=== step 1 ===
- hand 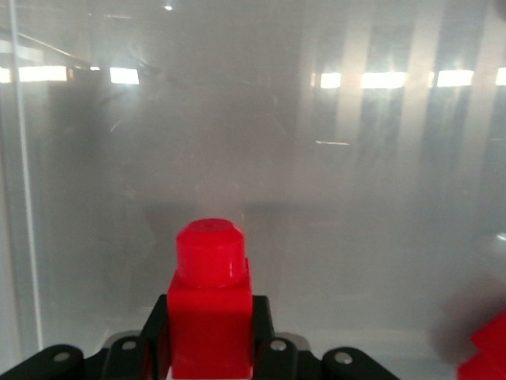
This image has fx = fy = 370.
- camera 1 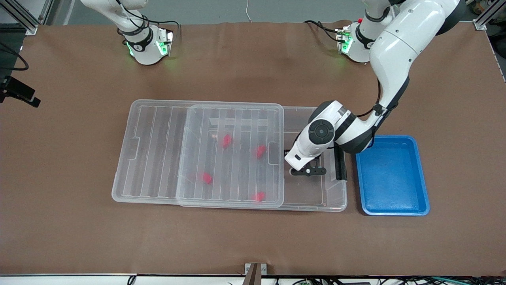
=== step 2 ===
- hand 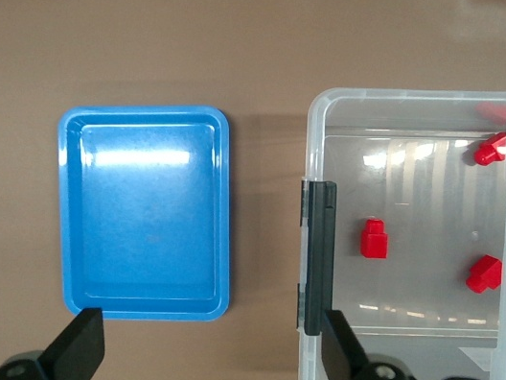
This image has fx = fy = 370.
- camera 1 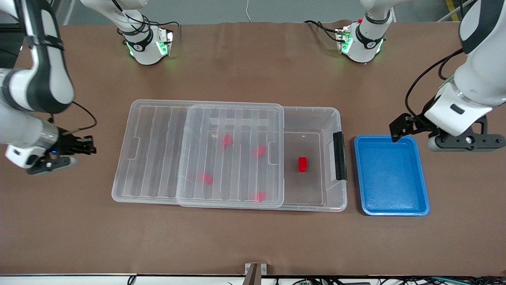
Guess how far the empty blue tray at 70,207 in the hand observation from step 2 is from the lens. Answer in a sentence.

I'd say 569 millimeters.

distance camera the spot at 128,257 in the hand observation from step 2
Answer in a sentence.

The depth is 596 millimeters.

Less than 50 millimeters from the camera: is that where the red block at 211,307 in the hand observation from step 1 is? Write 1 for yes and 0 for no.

0

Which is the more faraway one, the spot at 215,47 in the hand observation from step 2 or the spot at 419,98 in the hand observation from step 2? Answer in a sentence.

The more distant is the spot at 215,47 in the hand observation from step 2.

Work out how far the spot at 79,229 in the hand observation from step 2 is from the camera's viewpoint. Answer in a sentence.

It's about 587 millimeters away.

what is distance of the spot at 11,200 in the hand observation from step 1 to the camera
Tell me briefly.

About 181 millimeters from the camera.

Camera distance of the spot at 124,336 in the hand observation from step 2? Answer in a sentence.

It's 604 millimeters away.

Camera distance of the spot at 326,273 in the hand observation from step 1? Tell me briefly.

Estimated at 200 millimeters.

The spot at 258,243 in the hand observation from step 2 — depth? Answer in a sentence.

That's 598 millimeters.

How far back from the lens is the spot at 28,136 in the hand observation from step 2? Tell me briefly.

583 millimeters.

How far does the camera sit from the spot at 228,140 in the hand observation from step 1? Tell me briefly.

Roughly 180 millimeters from the viewpoint.

